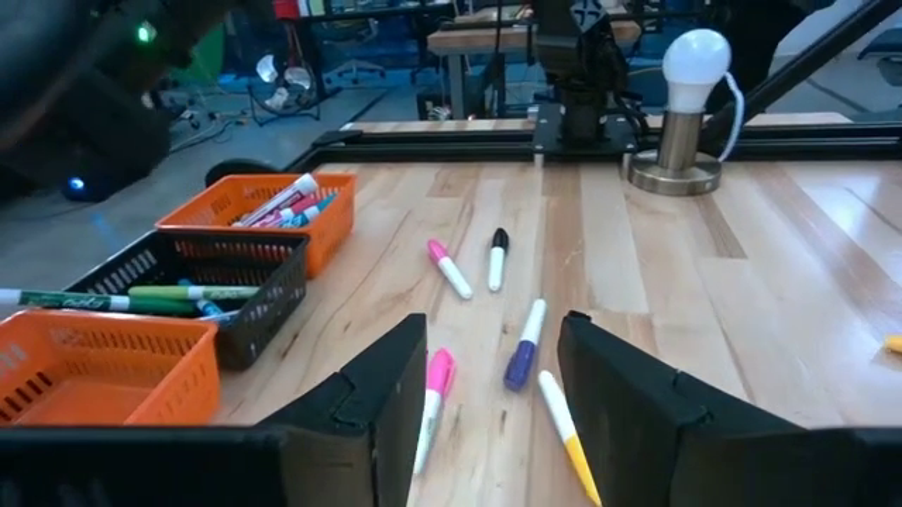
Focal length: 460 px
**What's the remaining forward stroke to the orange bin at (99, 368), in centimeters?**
To be level with the orange bin at (99, 368), the gripper must still advance 16.3 cm.

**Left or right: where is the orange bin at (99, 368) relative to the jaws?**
To reach the orange bin at (99, 368), the hand has to go left.

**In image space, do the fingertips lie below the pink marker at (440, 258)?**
Yes.

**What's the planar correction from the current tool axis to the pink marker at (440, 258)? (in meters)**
In gripper coordinates, pointing the fingers straight at the pink marker at (440, 258) calls for a shift of 0.023 m to the left and 0.080 m down.

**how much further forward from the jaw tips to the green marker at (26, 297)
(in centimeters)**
Ignoring sideways offset, the green marker at (26, 297) is ahead of the fingertips along the tool axis by 18.8 cm.

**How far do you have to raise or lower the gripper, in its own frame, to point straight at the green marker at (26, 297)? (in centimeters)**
The up/down move of the end effector in its own frame that lines it up with the green marker at (26, 297) is 7.8 cm down.

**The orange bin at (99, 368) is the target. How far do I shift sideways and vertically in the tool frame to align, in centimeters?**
To center the orange bin at (99, 368) on the tool axis, the gripper moves 25.0 cm to the left and 11.9 cm down.

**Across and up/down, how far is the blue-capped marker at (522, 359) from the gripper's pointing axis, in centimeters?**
Aligning the claw with the blue-capped marker at (522, 359) in gripper coordinates takes 3.2 cm to the right and 10.3 cm down.

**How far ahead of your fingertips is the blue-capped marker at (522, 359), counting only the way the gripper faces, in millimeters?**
Counting only the direction the gripper points, the blue-capped marker at (522, 359) is ahead of the jaw tips by 151 mm.

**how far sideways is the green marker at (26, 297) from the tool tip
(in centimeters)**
Compared with the fingertips, the green marker at (26, 297) sits off to the side by 30.9 cm to the left.

